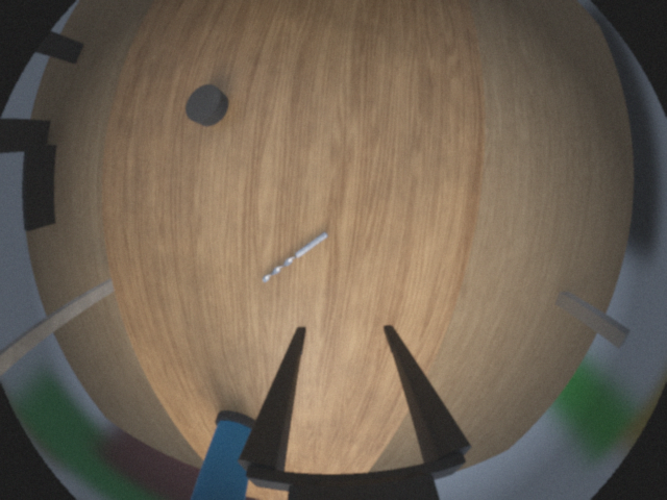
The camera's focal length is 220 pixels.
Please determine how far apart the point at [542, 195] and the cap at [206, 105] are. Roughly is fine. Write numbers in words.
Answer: Sixty-nine inches.
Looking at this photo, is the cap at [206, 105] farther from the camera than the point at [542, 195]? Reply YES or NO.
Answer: NO.
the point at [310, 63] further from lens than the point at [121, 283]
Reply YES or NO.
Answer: NO.
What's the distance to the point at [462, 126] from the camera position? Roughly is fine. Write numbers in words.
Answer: Seven inches.
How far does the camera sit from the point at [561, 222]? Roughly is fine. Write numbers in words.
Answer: Forty-one inches.
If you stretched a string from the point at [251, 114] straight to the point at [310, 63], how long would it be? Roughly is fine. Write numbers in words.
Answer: Three inches.
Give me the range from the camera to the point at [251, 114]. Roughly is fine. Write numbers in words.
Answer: Seven inches.
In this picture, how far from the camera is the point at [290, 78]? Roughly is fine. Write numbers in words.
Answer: Seven inches.
